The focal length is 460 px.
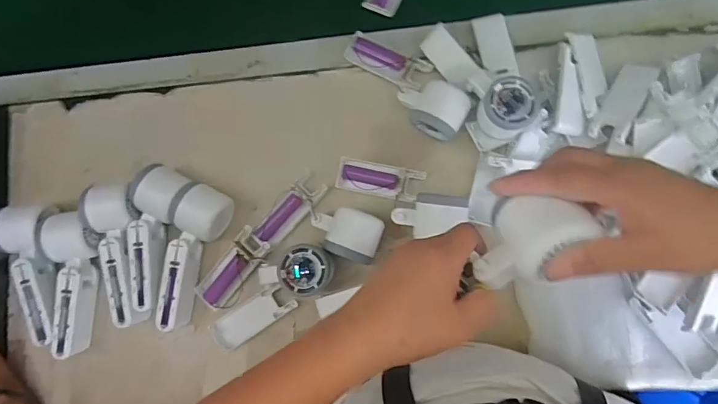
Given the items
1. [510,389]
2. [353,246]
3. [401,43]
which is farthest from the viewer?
[401,43]

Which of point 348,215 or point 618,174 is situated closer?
point 618,174

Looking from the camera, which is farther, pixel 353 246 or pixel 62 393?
pixel 62 393

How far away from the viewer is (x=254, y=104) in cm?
58.2

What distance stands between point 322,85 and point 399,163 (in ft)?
0.46

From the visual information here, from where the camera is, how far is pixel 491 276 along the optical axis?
309 millimetres

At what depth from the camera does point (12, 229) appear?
566 mm

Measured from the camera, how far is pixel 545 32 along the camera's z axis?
1.730ft

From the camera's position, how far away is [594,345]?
507mm

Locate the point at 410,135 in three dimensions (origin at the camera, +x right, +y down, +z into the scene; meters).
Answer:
(0.065, -0.083, 0.560)

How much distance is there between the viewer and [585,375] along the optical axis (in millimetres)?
516

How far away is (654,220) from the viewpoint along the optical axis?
0.25m

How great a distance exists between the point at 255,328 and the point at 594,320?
385 millimetres

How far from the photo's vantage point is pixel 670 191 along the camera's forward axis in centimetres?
25.7

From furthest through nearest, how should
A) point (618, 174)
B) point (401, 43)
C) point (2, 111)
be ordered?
1. point (2, 111)
2. point (401, 43)
3. point (618, 174)

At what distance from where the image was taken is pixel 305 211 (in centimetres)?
55.5

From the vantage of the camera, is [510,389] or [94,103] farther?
[94,103]

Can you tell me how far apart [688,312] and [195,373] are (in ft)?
1.79

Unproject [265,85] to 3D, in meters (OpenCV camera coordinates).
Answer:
(-0.117, -0.148, 0.584)

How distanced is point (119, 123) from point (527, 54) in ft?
1.70

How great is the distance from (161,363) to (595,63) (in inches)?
24.40

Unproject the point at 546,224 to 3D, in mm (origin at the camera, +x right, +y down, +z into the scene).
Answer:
(115, 14, 276)

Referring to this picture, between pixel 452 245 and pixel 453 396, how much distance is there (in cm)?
14.5
